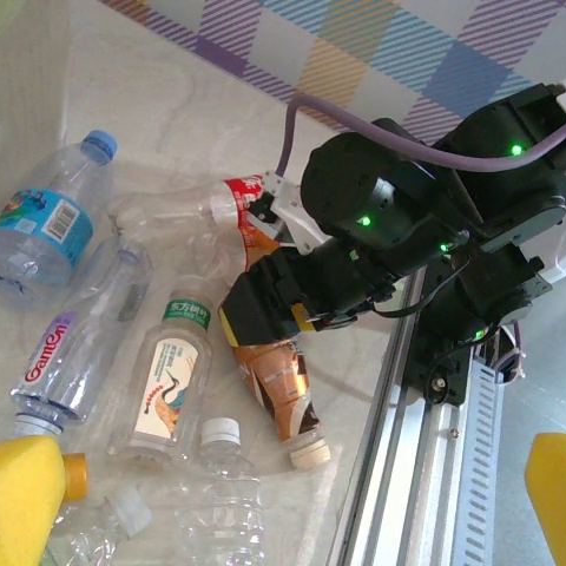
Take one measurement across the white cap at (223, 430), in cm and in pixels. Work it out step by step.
True size: about 2.9 cm
Opposite edges: (201, 431), (238, 430)
Size in pixels = sqrt((238 - 201)^2 + (431 - 430)^2) = 37 px
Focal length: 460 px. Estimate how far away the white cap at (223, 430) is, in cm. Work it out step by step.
Depth = focal length * true size / size in pixels = 460 * 2.9 / 37 = 36.1 cm
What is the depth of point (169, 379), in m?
0.34
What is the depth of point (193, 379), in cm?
35.3
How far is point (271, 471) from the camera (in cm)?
39.1
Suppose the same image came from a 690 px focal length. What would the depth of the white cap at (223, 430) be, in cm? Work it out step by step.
Depth = focal length * true size / size in pixels = 690 * 2.9 / 37 = 54.1 cm
